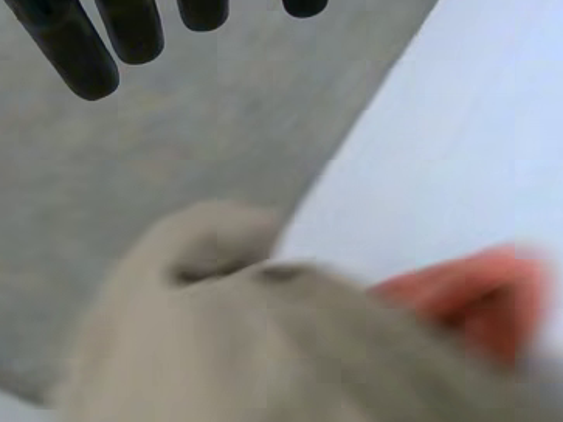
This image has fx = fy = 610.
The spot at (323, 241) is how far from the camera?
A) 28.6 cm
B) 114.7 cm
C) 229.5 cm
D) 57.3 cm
D
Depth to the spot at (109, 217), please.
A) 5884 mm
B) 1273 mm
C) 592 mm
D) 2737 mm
C
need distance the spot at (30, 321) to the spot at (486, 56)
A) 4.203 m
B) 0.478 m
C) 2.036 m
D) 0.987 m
B
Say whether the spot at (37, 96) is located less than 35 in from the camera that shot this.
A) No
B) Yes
B
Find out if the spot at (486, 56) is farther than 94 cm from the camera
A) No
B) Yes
A
